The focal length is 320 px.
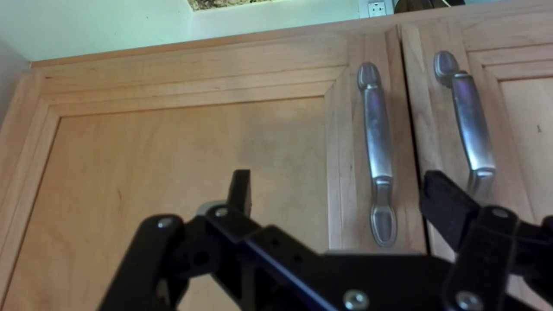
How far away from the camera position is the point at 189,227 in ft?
0.373

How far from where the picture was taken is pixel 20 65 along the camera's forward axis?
340mm

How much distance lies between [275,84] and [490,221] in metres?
0.175

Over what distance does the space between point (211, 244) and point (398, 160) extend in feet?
0.452

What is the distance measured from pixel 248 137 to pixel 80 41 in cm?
33.0

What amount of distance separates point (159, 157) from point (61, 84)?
128 millimetres

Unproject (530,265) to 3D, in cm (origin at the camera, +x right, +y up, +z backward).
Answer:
(9.0, -3.9, -11.4)

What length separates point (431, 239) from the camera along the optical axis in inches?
7.30

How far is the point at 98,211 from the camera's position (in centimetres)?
24.6

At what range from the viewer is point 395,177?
7.81 inches

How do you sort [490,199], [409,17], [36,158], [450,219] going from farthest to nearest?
[36,158] > [409,17] > [490,199] > [450,219]

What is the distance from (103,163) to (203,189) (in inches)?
3.77

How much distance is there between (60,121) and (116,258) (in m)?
0.146

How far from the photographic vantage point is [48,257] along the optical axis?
0.240m

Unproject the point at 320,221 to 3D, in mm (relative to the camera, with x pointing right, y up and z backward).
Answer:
(27, -43, -206)

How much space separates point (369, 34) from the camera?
24.3 centimetres

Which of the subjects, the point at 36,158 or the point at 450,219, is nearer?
the point at 450,219

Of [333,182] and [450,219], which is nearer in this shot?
[450,219]

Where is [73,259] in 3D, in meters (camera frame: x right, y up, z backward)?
(-0.152, -0.077, -0.235)

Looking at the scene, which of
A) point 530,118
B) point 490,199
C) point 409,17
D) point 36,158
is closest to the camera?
point 490,199

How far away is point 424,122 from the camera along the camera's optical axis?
209mm

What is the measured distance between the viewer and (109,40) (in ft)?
1.568
